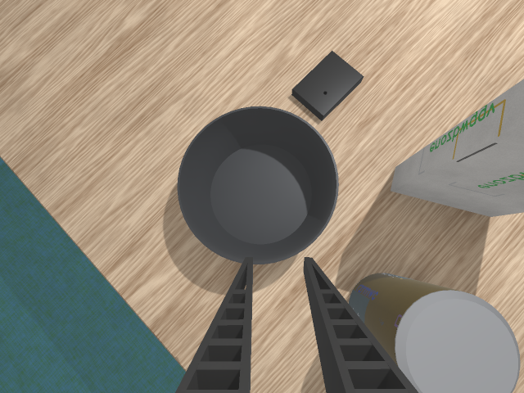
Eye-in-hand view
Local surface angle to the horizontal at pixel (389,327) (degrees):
90
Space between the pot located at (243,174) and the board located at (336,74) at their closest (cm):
4.3
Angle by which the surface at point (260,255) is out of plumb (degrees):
16
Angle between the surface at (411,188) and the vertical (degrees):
0
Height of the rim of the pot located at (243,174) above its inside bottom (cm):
5.1
